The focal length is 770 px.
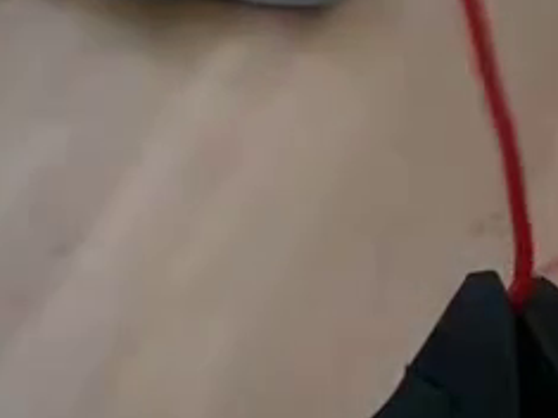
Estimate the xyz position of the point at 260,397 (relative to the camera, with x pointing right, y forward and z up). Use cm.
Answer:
(-0.5, 27.9, -6.6)

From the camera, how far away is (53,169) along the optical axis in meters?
0.375

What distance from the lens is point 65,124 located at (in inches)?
15.32

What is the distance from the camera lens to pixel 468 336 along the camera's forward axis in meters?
0.082

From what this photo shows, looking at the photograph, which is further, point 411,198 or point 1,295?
point 1,295

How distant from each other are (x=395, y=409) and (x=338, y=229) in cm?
24.0

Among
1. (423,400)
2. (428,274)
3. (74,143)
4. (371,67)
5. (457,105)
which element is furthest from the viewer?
(74,143)

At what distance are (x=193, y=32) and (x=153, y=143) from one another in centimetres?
7.0

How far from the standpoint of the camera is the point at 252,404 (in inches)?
10.99

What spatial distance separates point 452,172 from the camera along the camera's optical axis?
0.304 meters

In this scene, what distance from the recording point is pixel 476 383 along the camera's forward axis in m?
0.071

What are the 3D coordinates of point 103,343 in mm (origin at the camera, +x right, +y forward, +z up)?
(-64, 314, -50)

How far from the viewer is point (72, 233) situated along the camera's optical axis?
13.77 inches

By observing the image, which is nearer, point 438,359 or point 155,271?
point 438,359

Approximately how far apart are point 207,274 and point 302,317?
0.150 ft

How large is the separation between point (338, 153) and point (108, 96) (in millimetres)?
126

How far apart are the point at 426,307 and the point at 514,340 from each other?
0.199 m

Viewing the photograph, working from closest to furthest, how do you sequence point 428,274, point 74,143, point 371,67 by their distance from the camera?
point 428,274, point 371,67, point 74,143

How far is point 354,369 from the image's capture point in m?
0.273

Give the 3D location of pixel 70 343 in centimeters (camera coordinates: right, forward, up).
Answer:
(-7.7, 31.9, -5.1)

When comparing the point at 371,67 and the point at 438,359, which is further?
the point at 371,67

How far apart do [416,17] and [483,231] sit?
12.4 cm

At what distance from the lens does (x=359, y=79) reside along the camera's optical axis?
34.9 centimetres
